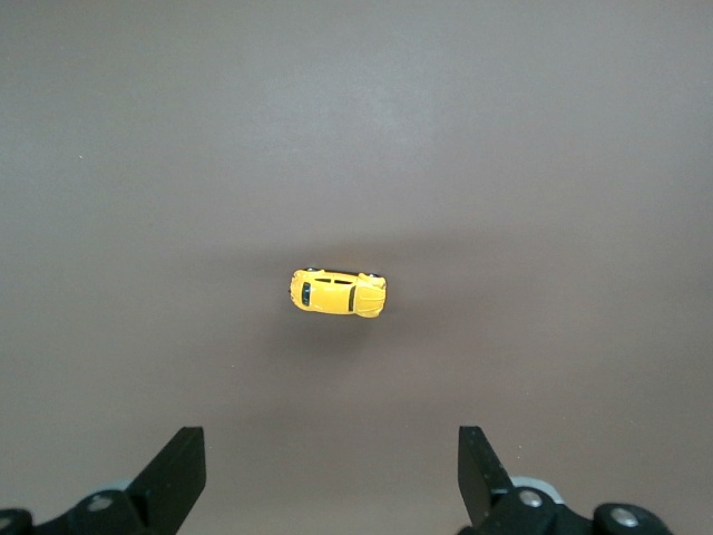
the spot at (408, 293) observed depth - 497 millimeters.
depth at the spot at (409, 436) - 538 millimeters.
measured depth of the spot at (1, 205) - 472 millimeters.
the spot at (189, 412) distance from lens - 529 millimeters.
